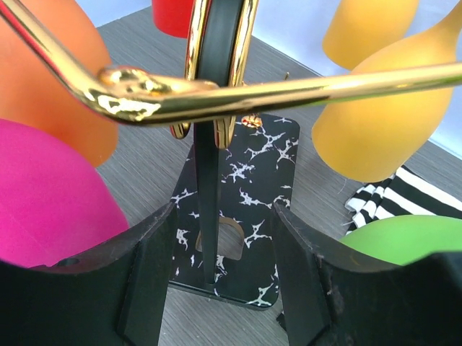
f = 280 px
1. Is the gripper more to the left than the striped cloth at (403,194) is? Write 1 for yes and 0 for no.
1
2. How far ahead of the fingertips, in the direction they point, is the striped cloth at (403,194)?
It's 13.5 centimeters.
